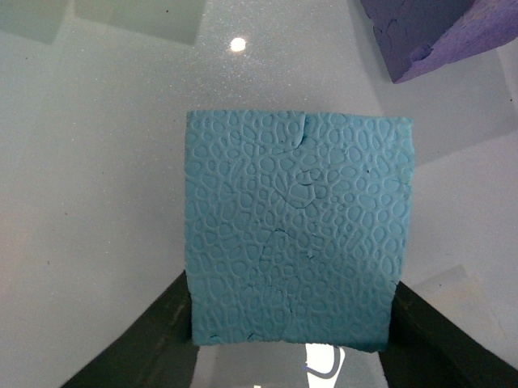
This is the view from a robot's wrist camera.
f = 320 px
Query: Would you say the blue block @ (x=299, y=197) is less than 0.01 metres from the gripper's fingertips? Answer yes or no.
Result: No
